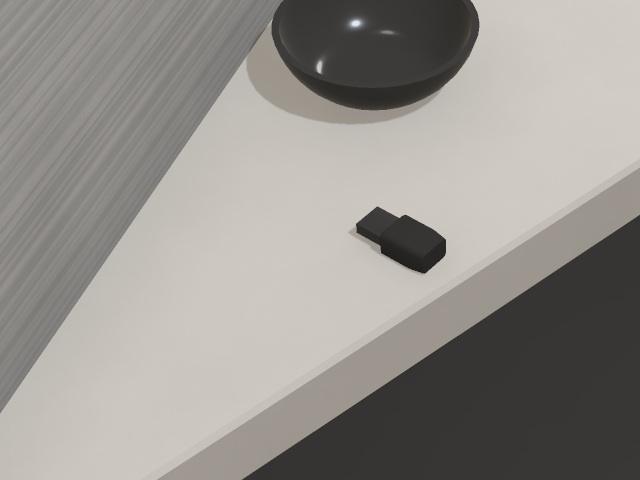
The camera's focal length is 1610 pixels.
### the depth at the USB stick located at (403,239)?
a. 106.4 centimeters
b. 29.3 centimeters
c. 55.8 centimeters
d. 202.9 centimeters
c

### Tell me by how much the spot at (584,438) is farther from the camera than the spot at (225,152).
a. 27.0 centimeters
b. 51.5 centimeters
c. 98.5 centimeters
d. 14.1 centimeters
c

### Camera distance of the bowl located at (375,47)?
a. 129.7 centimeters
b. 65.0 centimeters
b

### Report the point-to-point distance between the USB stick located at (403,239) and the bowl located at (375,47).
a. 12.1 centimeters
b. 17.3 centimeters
a

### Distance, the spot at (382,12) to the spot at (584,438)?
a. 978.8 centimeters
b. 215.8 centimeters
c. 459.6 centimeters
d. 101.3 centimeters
d

